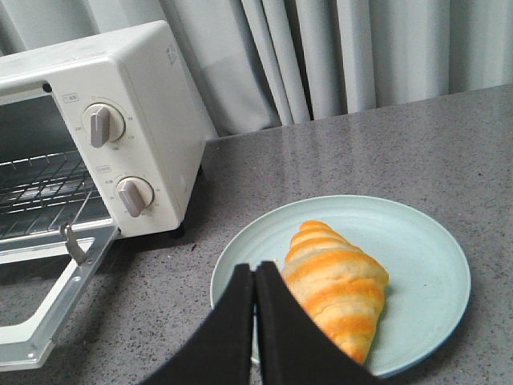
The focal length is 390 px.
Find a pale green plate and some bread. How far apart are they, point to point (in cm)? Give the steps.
Pale green plate: at (428, 290), depth ≈ 30.0 cm
Bread: at (337, 282), depth ≈ 27.3 cm
Gap in the image plane ≈ 7.5 cm
Depth gap = 30.0 - 27.3 = 2.7 cm
Distance = √(gap in the image plane² + depth gap²) = √(7.5² + 2.7²) = 8.0 cm
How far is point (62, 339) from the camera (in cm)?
34.4
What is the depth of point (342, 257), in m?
0.283
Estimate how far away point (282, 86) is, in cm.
62.6
